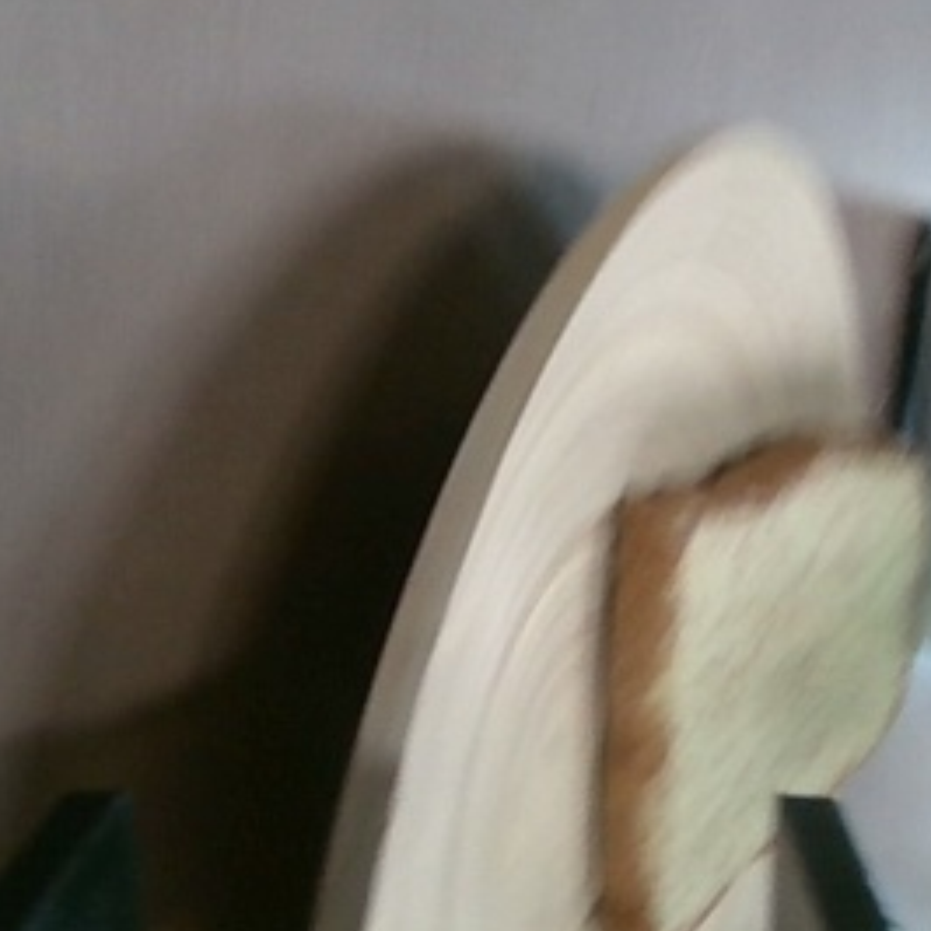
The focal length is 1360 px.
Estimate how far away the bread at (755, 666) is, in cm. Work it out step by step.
True size ≈ 11.9 cm
Edge pixels: (732, 884), (780, 435)
Apparent size = √((780 - 732)² + (884 - 435)²) = 452 px
Depth = focal length × true size / apparent size = 1360 × 11.9 / 452 = 35.8 cm
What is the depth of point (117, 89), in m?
0.171
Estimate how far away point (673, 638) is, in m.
0.303
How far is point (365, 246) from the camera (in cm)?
22.8
